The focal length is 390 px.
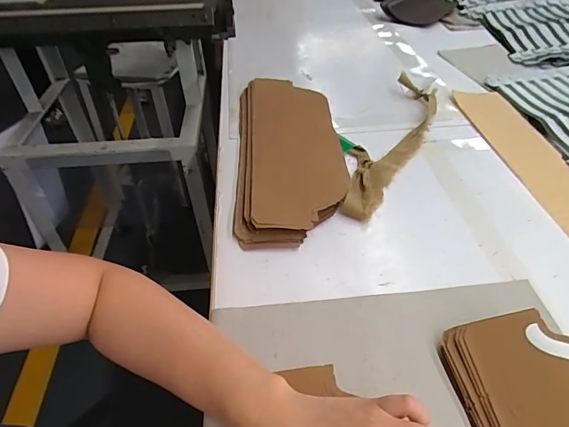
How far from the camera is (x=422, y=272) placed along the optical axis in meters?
0.46

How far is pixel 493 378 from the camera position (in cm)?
34.6

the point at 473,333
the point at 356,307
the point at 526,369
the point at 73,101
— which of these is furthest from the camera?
the point at 73,101

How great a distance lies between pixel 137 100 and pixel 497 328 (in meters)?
1.52

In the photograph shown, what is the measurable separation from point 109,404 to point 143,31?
25.39 inches

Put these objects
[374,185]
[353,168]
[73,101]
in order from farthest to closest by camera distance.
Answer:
[73,101], [353,168], [374,185]

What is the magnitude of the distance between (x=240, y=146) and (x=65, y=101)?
2.356ft

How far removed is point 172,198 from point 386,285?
102.3 centimetres

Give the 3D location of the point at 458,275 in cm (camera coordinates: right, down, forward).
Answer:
(20.4, 7.3, 45.5)

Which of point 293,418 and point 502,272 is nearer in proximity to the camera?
point 293,418

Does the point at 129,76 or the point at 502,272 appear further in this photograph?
the point at 129,76

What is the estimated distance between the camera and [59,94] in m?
1.06

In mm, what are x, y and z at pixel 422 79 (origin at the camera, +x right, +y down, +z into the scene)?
(301, -291, 846)

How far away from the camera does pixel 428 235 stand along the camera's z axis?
1.622 ft

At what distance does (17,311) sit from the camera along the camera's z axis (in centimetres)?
30.7

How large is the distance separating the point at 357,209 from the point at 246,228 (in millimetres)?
151

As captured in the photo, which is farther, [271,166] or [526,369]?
[271,166]

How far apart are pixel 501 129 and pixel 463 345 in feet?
1.54

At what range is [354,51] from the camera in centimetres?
96.0

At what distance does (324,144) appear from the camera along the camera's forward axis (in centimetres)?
63.9

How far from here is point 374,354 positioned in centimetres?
39.0

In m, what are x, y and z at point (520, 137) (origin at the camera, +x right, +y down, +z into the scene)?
(0.406, -0.131, 0.665)

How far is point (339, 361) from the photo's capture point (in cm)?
38.4
